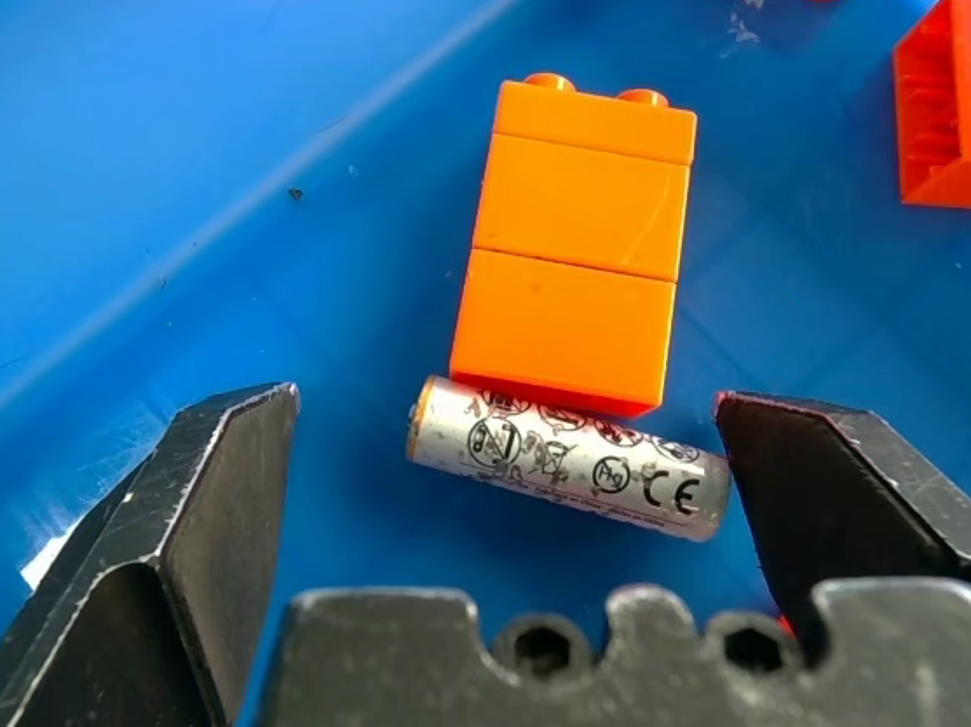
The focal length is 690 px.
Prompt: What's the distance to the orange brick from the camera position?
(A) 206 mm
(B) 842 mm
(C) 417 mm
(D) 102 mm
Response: D

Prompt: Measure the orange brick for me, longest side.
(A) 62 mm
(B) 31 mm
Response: B

